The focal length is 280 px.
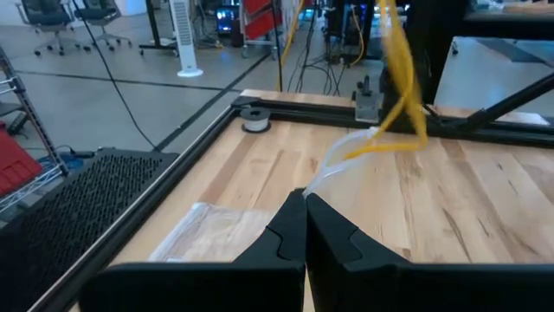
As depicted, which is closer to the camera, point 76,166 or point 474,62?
point 76,166

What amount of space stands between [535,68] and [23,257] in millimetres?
4756

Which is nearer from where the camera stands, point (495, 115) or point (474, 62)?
point (495, 115)

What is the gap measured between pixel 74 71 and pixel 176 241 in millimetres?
4341

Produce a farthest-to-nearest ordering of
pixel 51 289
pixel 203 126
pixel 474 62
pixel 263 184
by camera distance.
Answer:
pixel 474 62 > pixel 203 126 > pixel 263 184 > pixel 51 289

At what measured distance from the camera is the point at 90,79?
11.100 feet

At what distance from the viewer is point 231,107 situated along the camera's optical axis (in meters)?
0.683

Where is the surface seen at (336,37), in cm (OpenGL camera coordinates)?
(73.1, 155.4, -358.9)

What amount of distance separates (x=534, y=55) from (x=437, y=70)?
3.990m

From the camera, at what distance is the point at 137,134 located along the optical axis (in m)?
2.226

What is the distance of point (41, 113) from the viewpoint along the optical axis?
2572 millimetres

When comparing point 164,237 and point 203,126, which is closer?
point 164,237

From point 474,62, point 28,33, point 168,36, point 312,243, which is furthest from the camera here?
point 28,33

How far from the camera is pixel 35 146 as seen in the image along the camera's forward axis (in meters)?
2.082

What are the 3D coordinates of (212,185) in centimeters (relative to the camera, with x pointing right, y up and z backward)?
(-11.1, -4.5, -46.6)

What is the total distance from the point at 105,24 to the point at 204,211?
17.696 feet

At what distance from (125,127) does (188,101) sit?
0.667 meters

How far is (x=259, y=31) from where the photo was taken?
3729mm

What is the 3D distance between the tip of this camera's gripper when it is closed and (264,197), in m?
0.337

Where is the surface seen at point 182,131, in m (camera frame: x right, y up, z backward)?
(-0.784, 0.222, -2.263)

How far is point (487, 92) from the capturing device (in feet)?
8.918

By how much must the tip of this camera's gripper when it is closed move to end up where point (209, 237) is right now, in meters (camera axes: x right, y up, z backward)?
(-0.103, -0.085, -0.263)

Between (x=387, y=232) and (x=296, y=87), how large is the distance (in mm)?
2724

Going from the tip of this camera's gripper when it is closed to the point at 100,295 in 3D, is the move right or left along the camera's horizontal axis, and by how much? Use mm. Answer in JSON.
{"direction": "left", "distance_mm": 33}

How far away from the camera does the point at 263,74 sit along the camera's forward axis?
11.480 ft

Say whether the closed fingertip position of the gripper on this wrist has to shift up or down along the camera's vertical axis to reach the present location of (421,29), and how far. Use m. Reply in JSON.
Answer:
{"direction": "up", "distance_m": 0.250}

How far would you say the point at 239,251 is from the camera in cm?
35.2
